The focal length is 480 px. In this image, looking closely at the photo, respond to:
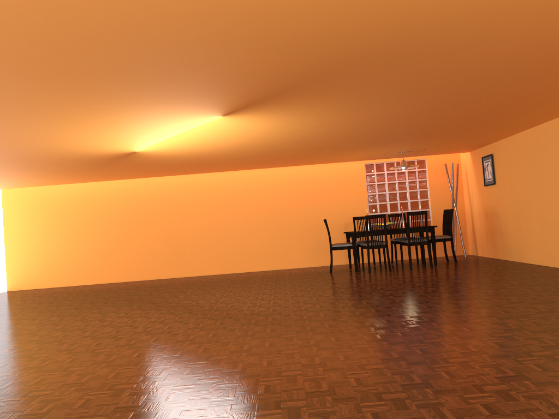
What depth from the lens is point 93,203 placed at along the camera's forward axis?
8391 millimetres

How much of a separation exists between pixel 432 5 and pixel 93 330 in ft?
11.4

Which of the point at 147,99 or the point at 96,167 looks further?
the point at 96,167

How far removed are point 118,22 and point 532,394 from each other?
235 centimetres

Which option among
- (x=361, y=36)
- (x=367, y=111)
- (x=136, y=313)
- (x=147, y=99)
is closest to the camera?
(x=361, y=36)

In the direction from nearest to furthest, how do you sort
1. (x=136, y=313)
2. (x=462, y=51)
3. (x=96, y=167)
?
(x=462, y=51), (x=136, y=313), (x=96, y=167)

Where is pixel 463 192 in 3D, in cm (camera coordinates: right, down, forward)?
(319, -30, 839)

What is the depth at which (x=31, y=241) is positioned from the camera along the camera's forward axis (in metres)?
8.37

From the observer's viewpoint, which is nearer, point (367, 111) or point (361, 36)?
point (361, 36)

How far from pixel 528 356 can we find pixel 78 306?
4792 mm

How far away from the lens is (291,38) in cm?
253

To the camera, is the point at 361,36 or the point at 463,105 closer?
the point at 361,36

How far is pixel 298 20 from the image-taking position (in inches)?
91.0

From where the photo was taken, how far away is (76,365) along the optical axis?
2.92 m

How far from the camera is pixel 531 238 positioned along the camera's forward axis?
624 cm

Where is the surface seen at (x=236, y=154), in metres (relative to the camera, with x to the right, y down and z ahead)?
(-0.56, -0.71, 6.22)

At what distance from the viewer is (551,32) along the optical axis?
274cm

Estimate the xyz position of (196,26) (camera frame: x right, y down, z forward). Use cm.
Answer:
(-39, -87, 229)

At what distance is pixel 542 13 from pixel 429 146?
454 cm

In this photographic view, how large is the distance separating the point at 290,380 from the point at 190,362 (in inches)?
29.0

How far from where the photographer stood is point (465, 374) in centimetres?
221

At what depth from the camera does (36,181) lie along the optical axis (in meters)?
7.33

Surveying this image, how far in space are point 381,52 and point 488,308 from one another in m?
2.09
